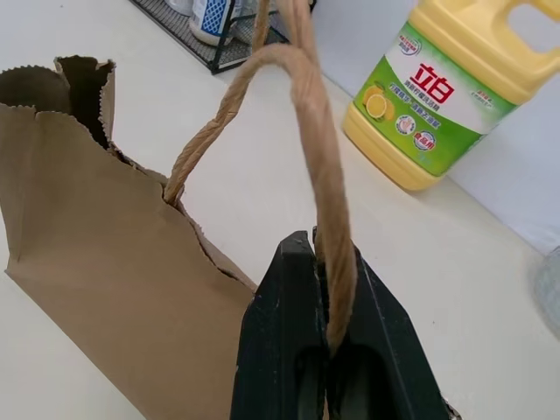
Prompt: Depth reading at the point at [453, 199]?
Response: It's roughly 46.5 cm from the lens.

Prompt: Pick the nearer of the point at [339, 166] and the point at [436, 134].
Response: Pretty sure it's the point at [339, 166].

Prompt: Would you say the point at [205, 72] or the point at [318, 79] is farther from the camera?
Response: the point at [205, 72]

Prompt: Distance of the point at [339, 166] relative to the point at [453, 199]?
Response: I get 46.4 cm.

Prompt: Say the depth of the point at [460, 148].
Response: 36.2 cm from the camera.

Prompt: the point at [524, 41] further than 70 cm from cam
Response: no

